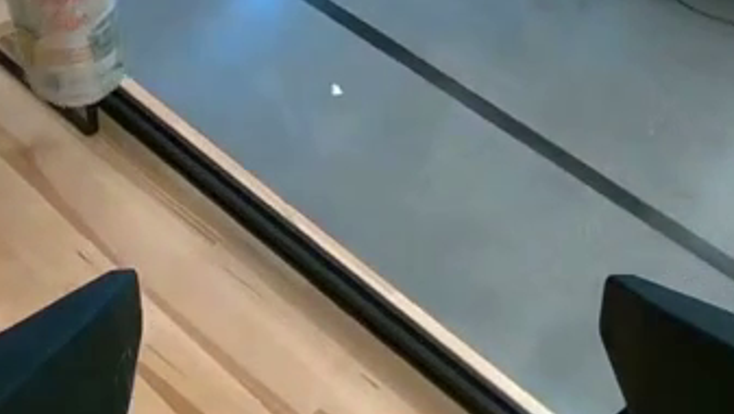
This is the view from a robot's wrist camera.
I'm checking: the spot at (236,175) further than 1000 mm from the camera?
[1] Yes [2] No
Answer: [2]
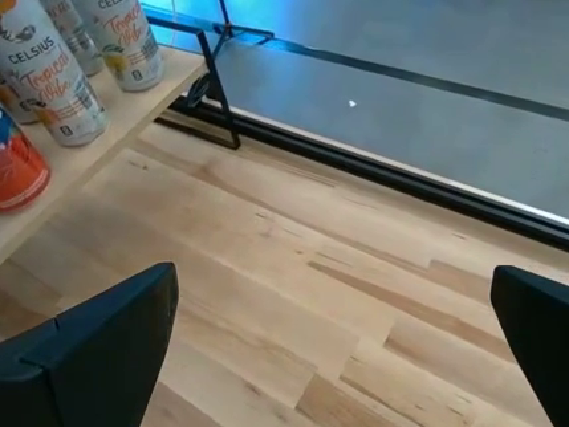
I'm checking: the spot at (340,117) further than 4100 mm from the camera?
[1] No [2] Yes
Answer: [1]
